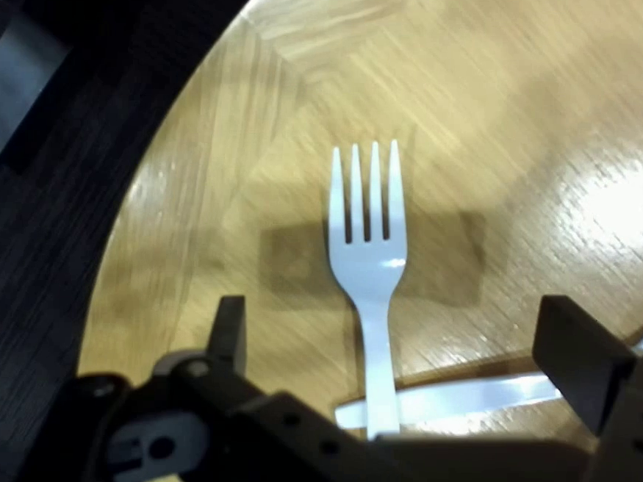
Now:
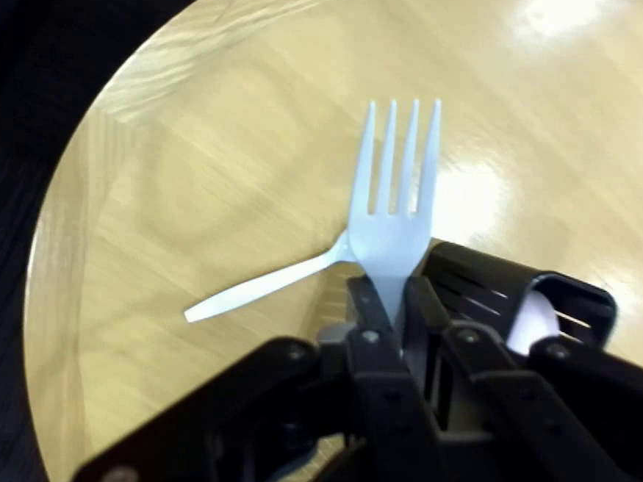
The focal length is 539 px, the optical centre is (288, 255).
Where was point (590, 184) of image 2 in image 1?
out of view
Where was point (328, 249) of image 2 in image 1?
hidden
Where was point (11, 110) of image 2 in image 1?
[151, 30]
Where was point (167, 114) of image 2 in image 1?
[363, 53]
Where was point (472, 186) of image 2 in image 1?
out of view
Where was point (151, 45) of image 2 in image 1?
out of view
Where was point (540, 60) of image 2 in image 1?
out of view
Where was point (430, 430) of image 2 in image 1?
on the gripper
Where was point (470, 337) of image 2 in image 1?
on the gripper
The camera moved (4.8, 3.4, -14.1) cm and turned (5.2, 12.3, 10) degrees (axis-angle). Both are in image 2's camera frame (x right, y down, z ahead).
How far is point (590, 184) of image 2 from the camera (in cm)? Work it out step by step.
In image 1: out of view, so can't triangulate
Depth ≈ 41.9 cm
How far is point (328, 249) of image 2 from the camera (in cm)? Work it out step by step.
In image 1: hidden, so can't triangulate
Depth ≈ 37.0 cm
